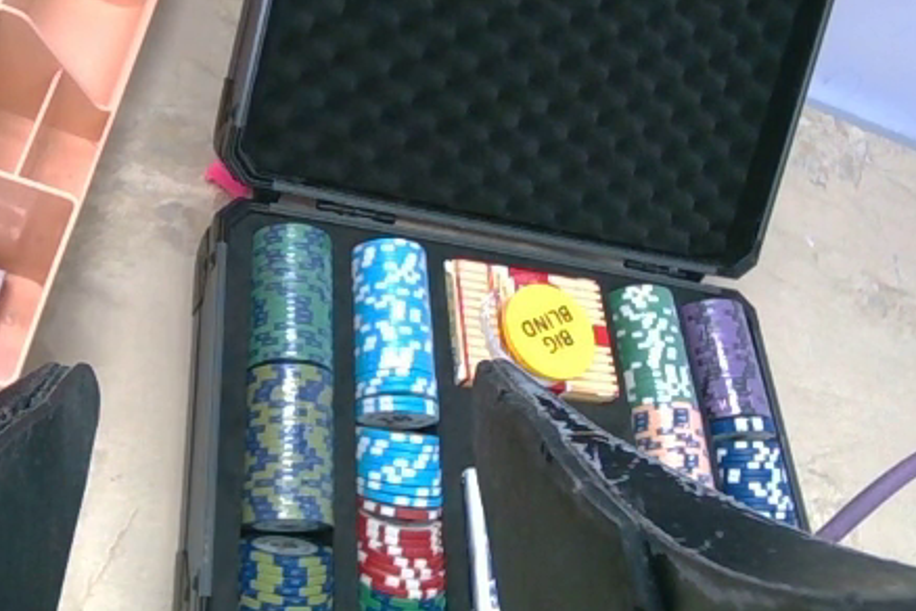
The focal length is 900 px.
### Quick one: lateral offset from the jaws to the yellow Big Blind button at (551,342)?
0.116 m to the right

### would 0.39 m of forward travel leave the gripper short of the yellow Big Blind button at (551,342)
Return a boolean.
False

